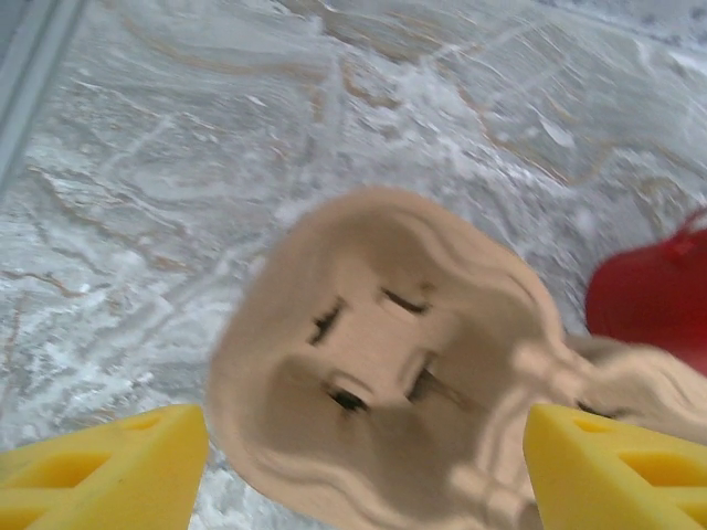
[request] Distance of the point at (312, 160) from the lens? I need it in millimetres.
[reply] 285 mm
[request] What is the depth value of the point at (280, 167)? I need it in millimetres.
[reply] 281 mm
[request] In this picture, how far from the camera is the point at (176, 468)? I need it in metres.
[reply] 0.080 m
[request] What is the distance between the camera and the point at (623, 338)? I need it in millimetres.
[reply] 262 mm
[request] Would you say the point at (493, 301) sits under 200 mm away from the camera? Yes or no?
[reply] yes
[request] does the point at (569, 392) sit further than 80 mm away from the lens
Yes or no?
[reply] yes
